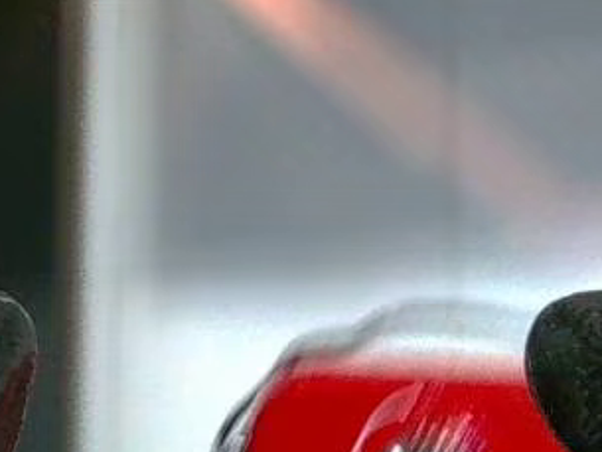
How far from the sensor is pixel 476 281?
1.761 ft

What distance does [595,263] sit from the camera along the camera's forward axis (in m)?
0.512

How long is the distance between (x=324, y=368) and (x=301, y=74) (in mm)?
323

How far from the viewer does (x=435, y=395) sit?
0.330 m

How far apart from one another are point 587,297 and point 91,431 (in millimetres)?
607

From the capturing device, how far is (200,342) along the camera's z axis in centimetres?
61.5

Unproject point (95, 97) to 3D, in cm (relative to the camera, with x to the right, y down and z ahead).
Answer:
(-18.4, -11.5, 71.0)

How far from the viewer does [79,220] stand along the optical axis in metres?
0.671

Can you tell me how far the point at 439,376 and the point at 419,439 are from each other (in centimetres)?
2.9

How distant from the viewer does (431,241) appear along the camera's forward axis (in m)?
0.557

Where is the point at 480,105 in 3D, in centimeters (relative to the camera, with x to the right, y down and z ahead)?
(12.1, -8.1, 56.3)

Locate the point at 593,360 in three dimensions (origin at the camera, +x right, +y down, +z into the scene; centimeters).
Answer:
(3.2, 1.5, 9.0)

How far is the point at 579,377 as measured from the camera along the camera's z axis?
0.092m

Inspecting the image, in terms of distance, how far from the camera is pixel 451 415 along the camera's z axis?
0.322 m

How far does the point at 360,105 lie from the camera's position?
60.4 centimetres
